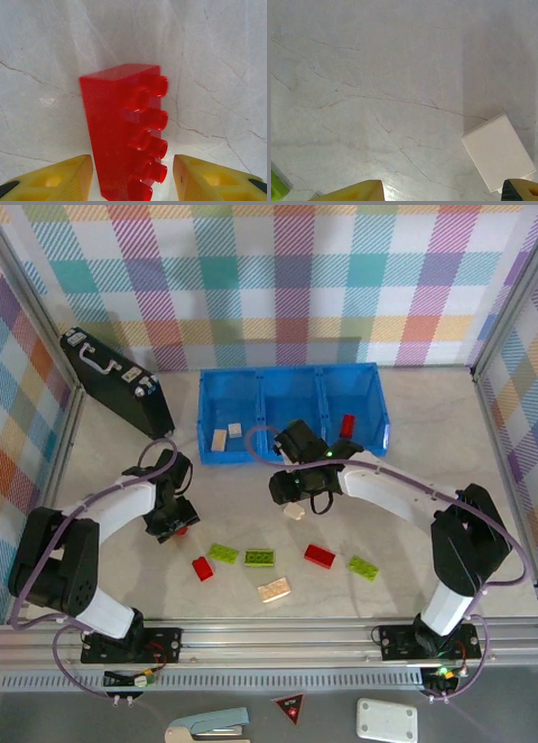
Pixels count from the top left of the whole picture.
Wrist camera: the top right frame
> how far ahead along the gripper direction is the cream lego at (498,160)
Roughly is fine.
Roughly 7 centimeters.
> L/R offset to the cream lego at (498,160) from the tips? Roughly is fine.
That's 3 centimeters to the right.
